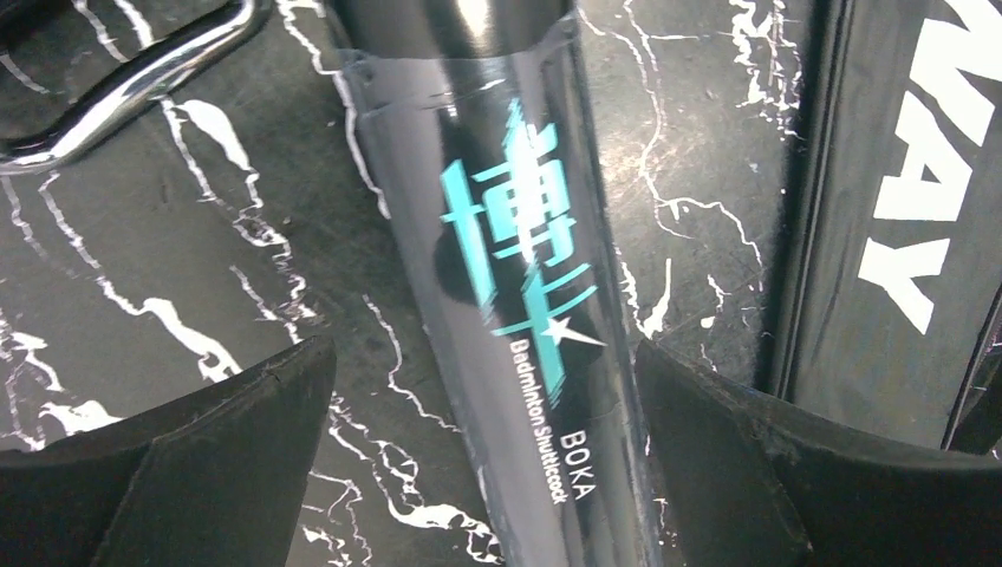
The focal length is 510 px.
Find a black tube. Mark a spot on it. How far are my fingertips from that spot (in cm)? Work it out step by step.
Where the fingertips would meet: at (483, 349), depth ≈ 14.9 cm
Black tube: at (464, 70), depth ≈ 11.7 cm
Ahead = object depth - fingertip depth = 11.7 - 14.9 = -3.2 cm
Right of the fingertips ≈ -0.4 cm
Down from the fingertips ≈ -6.8 cm
Total distance = √(ahead² + right² + down²) = √((-3.2)² + (-0.4)² + (-6.8)²) = 7.5 cm
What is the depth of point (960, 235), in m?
0.228
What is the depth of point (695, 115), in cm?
19.6
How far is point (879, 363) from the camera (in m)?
0.238
